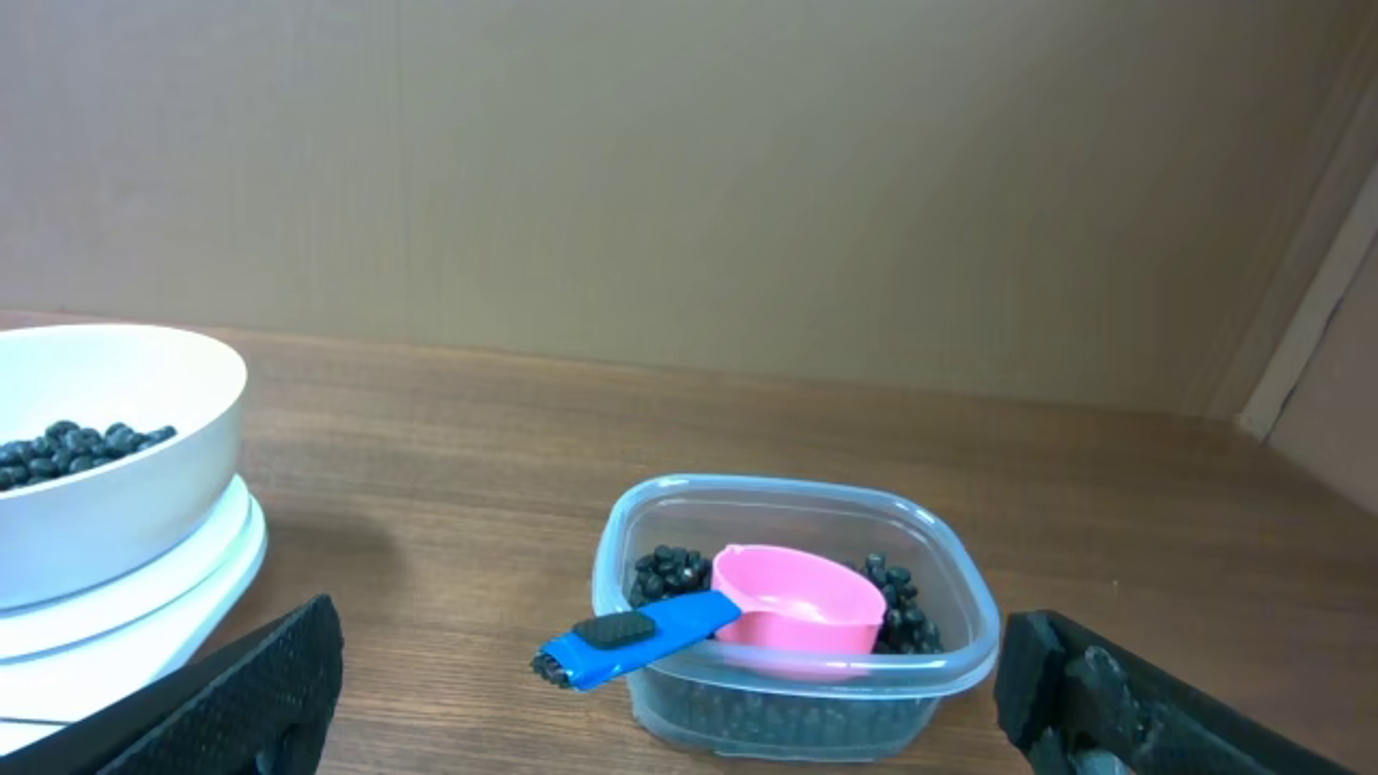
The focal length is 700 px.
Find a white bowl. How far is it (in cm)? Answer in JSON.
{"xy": [151, 377], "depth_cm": 36.7}
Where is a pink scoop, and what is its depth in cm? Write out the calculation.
Location: (802, 595)
Endpoints: (714, 589), (883, 610)
Apparent size = √((883 − 714)² + (610 − 589)²) = 170 px
Actual size ≈ 7.4 cm
Distance from the camera = focal length × actual size / apparent size = 700 × 7.4 / 170 = 30.5 cm
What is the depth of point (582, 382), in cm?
59.3
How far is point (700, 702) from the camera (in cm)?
25.9
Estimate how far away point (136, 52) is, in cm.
53.1
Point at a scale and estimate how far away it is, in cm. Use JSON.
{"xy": [97, 642], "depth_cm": 27.7}
